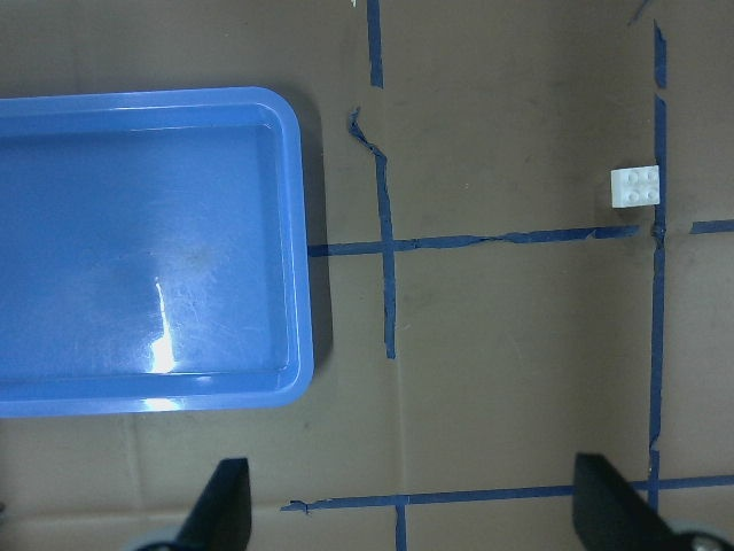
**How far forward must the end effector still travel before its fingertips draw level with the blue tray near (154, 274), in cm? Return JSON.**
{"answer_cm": 31.3}

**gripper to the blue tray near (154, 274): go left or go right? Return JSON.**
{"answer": "left"}

